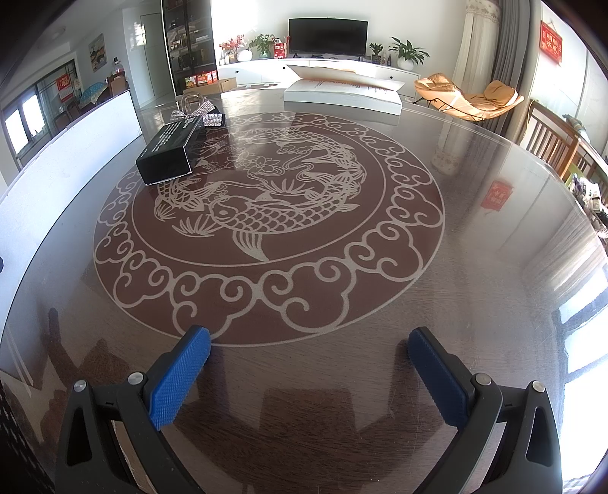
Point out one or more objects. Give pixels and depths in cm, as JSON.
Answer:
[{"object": "black box", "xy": [171, 150], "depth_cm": 17.7}, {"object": "flat white box", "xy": [342, 97], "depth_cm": 32.0}, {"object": "table", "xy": [475, 247], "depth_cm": 15.1}]

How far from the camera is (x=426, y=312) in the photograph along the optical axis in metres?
0.122

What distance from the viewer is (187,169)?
0.200 metres

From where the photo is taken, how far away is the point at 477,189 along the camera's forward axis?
200 mm

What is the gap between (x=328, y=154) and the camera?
219 millimetres

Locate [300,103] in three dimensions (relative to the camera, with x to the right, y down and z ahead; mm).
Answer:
(-13, -273, 338)

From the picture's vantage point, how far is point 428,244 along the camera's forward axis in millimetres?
152

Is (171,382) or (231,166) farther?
(231,166)

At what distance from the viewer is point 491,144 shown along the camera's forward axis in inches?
11.81

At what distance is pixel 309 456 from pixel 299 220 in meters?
0.145

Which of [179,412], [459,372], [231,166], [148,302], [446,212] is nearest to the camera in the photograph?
[459,372]

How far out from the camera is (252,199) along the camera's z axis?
0.178 meters

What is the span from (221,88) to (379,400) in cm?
298.9

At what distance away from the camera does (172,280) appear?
5.25 inches

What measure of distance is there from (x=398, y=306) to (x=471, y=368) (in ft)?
0.199

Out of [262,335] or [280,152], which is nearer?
[262,335]

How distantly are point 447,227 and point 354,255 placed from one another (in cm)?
8.7

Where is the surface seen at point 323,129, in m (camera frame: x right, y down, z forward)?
(0.019, -0.166, 0.261)
